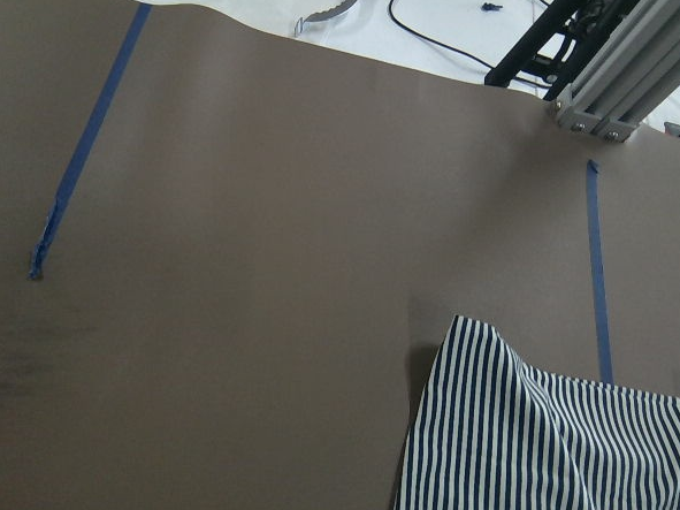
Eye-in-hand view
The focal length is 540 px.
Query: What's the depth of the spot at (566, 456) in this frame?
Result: It's roughly 33.5 cm from the lens.
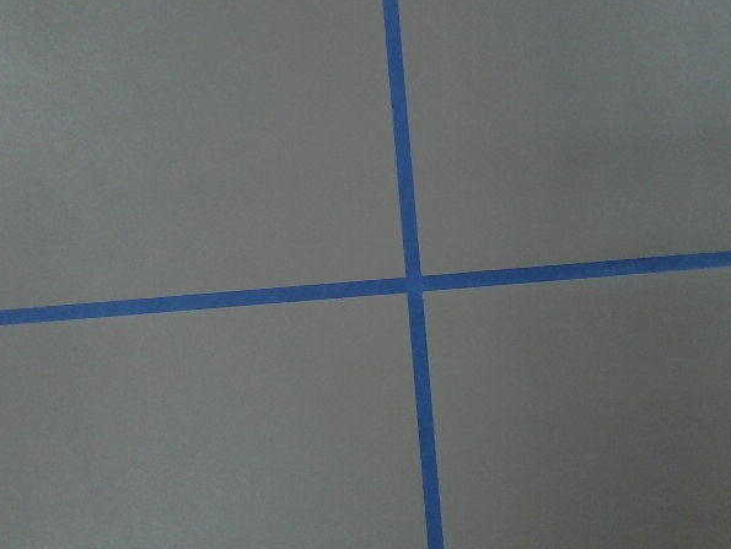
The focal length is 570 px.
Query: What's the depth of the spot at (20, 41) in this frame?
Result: It's roughly 37.8 cm from the lens.
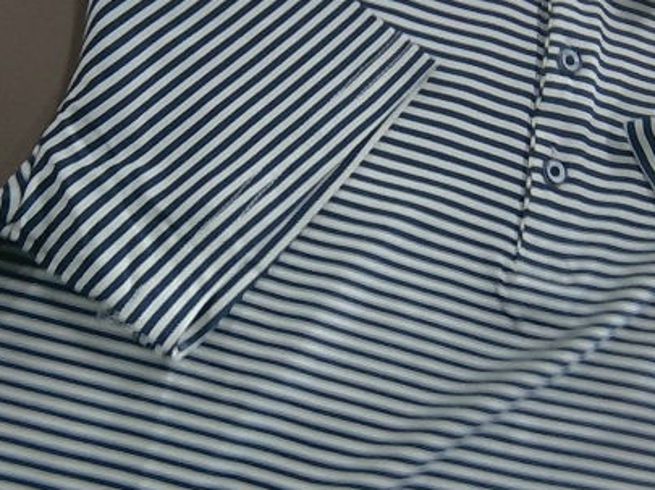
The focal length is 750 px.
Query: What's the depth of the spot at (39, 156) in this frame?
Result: It's roughly 25.9 cm from the lens.
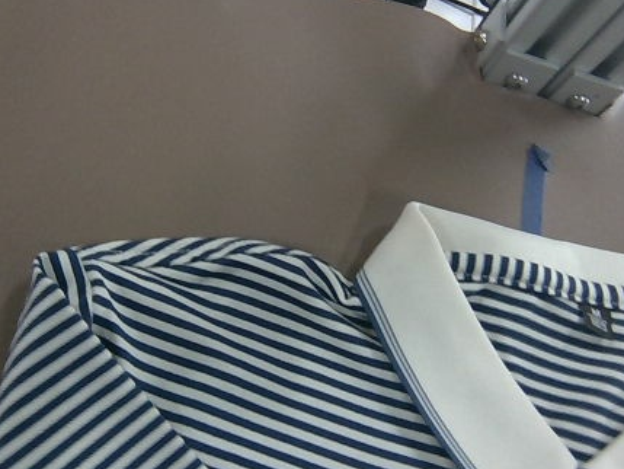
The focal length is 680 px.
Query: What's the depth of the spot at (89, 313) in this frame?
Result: It's roughly 23.7 cm from the lens.
